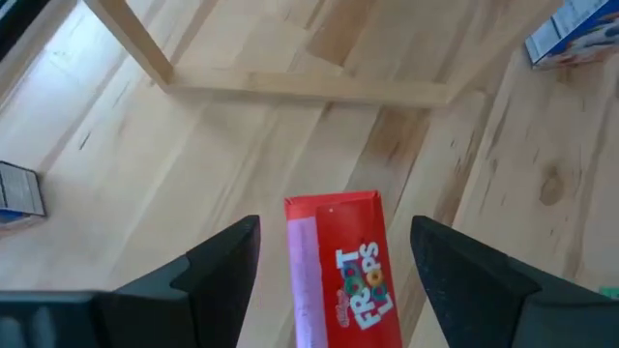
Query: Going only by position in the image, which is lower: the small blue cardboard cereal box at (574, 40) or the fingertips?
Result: the fingertips
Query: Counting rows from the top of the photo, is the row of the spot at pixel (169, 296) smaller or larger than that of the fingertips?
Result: larger
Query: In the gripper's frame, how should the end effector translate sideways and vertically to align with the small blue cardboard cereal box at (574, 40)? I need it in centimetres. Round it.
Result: right: 19, up: 7
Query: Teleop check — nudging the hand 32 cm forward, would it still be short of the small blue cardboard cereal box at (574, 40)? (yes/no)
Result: no
